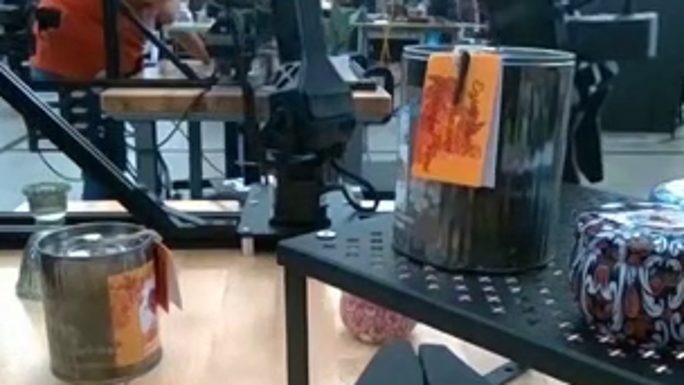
Operator: Say the depth of pixel 658,325.
Robot: ~23.9 cm
Operator: the depth at pixel 471,289?
Robot: ~30.0 cm
Operator: Which has more distance from the camera: pixel 140,363 or pixel 140,55?
Robot: pixel 140,55
Operator: Could you estimate how far pixel 244,237 is from the camera?
Robot: ~75.3 cm
